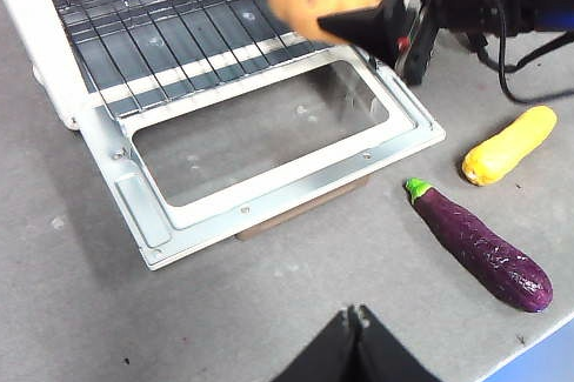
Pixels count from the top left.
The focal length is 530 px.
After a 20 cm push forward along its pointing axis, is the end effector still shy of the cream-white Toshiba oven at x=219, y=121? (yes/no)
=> yes
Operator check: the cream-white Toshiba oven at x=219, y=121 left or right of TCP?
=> left
